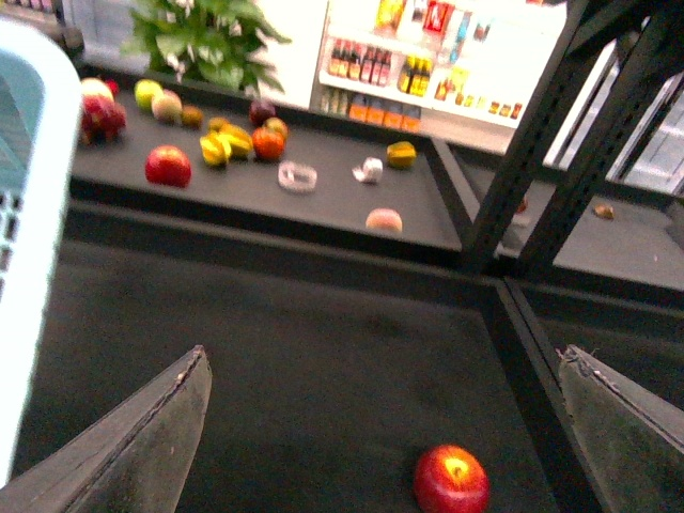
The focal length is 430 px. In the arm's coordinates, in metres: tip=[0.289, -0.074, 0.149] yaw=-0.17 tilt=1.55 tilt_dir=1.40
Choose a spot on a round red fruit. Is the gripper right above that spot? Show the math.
Round red fruit: at (451, 477)
Going straight down, the gripper lands: below the picture
Error right in the picture ≈ 0.186 m
Error up in the picture ≈ 0.203 m
Picture right, in the arm's axes = (cos(yaw), sin(yaw)) = (cos(-0.17), sin(-0.17)) = (0.986, -0.169)
Picture up, in the arm's axes = (-sin(yaw), cos(yaw)) = (0.169, 0.986)
Move = error right * picture right + error up * picture up = 0.186 * (0.986, -0.169) + 0.203 * (0.169, 0.986) = (0.218, 0.169) m
Goal = tip + move = (0.289, -0.074) + (0.218, 0.169) = (0.507, 0.095) m
Distance to move = sqrt(0.218^2 + 0.169^2) = 0.276 m
Lined up (within 0.02 m)? 0.276 >= 0.02, so no
